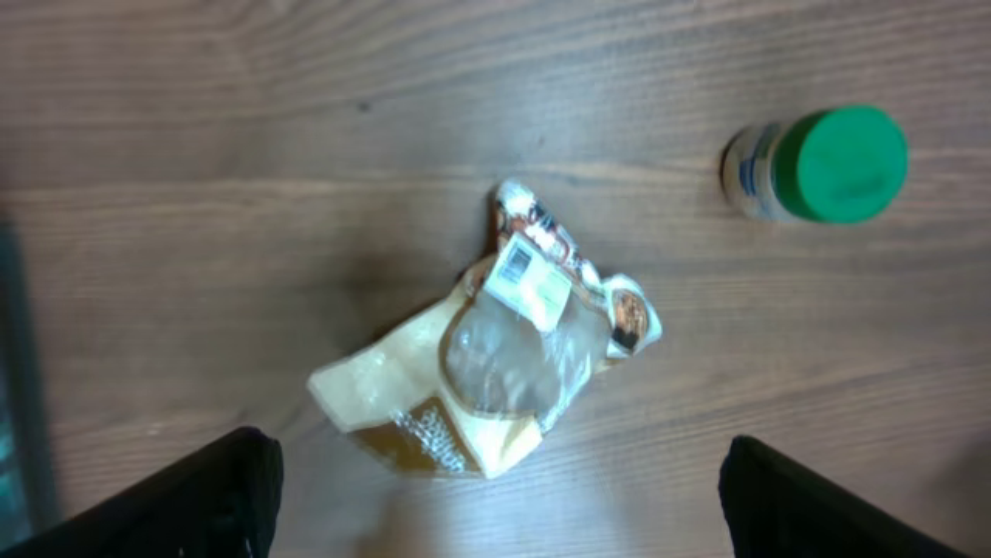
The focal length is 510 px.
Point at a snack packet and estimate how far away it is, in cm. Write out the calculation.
Pixel: (449, 397)
Edge pixels: (382, 460), (581, 259)
Apparent span = √((581 − 382)² + (460 − 259)²) = 283 px
Physical span ≈ 17.9 cm
Distance = focal length × physical span ÷ apparent span = 510 × 17.9 ÷ 283 = 32.3 cm
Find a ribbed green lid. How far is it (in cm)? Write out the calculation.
Pixel: (841, 155)
Edge pixels: (774, 164), (906, 164)
Apparent span = 906 − 774 = 132 px
Physical span ≈ 7.1 cm
Distance = focal length × physical span ÷ apparent span = 510 × 7.1 ÷ 132 = 27.4 cm
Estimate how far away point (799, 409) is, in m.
0.397
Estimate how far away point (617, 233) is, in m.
0.362
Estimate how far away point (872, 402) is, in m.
0.401
